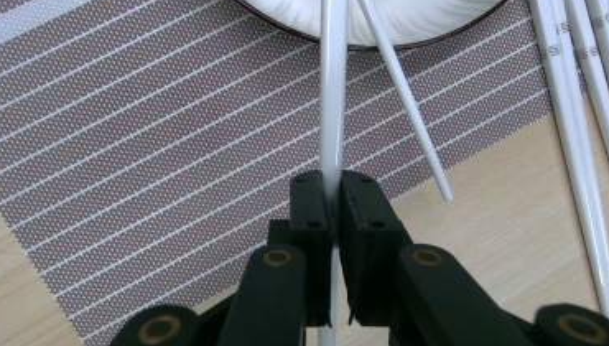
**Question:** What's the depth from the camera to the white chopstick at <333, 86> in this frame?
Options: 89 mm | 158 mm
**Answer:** 89 mm

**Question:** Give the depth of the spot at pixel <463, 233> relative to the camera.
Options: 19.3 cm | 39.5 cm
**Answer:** 19.3 cm

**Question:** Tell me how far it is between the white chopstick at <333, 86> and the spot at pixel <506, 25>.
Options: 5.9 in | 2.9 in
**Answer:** 5.9 in

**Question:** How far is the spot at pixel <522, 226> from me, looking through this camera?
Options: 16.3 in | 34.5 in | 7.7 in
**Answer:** 7.7 in

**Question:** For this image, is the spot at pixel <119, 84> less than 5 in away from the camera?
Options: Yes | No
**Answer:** No

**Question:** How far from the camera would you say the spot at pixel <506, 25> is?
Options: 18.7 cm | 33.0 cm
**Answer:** 18.7 cm

